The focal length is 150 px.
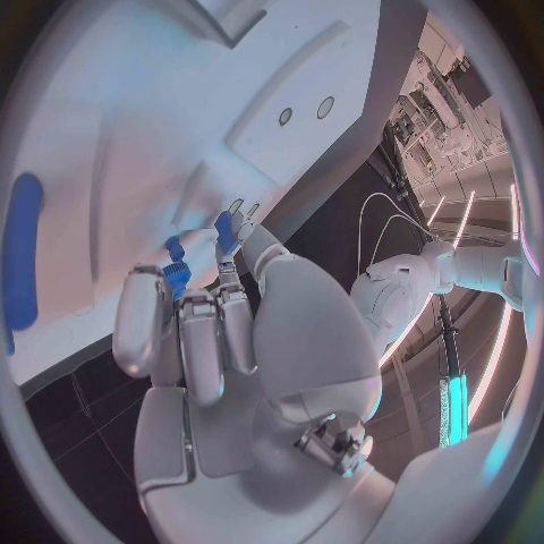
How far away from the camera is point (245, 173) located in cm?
12.5

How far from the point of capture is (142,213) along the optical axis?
0.078 metres

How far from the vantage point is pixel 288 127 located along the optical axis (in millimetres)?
104

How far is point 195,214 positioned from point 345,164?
37.4cm

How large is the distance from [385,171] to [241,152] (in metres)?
0.733

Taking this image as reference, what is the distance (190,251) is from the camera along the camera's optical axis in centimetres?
16.6

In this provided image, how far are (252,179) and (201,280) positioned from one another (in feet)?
0.607

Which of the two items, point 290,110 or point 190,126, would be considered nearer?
point 190,126

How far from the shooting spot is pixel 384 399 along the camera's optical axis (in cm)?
180.3

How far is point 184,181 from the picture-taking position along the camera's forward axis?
8.8cm

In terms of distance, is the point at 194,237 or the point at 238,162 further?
the point at 194,237

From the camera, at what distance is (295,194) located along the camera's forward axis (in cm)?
26.3

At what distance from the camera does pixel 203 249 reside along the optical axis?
18.7 centimetres

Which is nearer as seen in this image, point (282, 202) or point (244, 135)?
point (244, 135)

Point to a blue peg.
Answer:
(226,235)

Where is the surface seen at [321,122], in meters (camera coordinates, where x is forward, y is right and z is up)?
(0.122, 0.054, 0.121)

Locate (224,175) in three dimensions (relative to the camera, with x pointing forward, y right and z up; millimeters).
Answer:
(109, -33, 61)

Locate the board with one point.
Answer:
[136,136]

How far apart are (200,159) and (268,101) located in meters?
0.052
